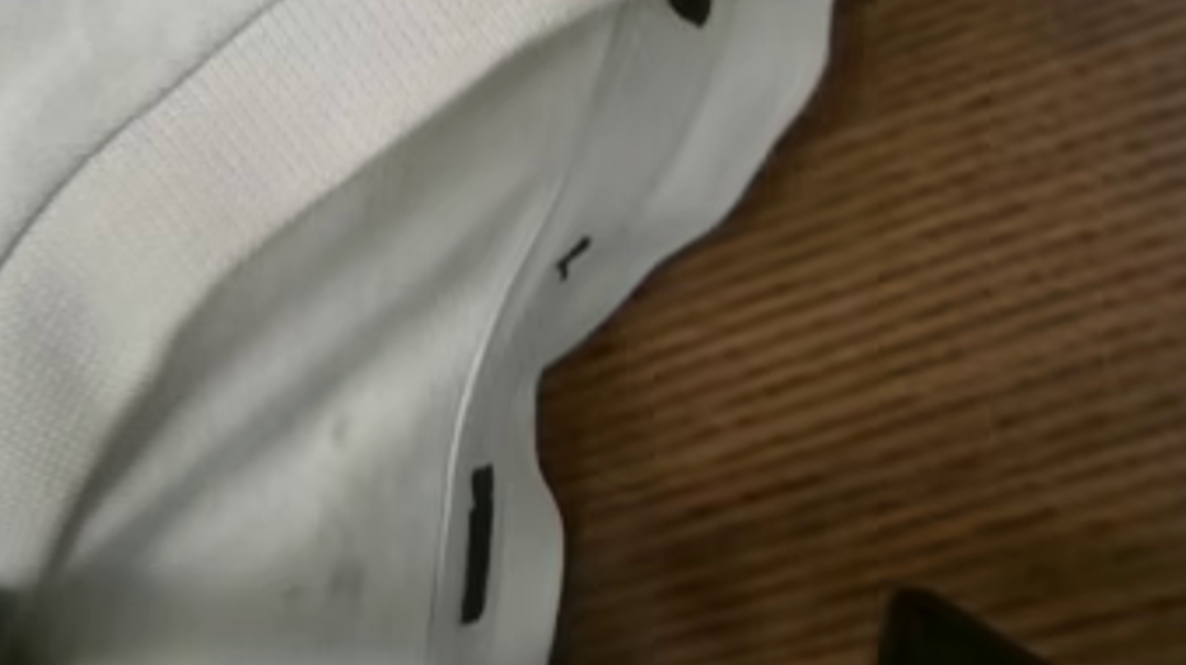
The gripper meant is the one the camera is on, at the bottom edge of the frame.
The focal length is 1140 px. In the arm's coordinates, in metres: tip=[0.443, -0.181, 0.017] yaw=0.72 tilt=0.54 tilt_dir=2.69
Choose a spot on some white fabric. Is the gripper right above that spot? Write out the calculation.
White fabric: at (99, 61)
Spot straight below the gripper: (425, 640)
Offset right in the picture ≈ -0.026 m
Offset up in the picture ≈ 0.048 m
Picture right, in the arm's axes = (cos(yaw), sin(yaw)) = (cos(0.72), sin(0.72)) = (0.752, 0.659)
Picture up, in the arm's axes = (-sin(yaw), cos(yaw)) = (-0.659, 0.752)
Move = offset right × picture right + offset up × picture up = -0.026 × (0.752, 0.659) + 0.048 × (-0.659, 0.752) = (-0.051, 0.019) m
Goal = tip + move = (0.443, -0.181) + (-0.051, 0.019) = (0.392, -0.162) m
Distance to move = √((-0.051)² + 0.019²) = 0.054 m
Lined up (within 0.02 m)? 0.054 ≥ 0.02, so no
